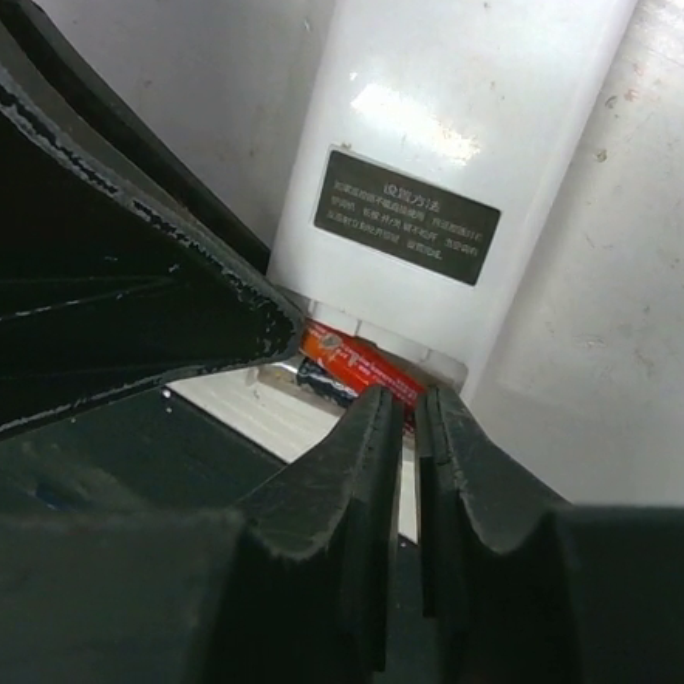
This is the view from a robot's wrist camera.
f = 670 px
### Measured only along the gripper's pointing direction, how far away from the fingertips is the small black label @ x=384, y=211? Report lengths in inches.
0.9in.

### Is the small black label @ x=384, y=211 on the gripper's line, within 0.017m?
No.

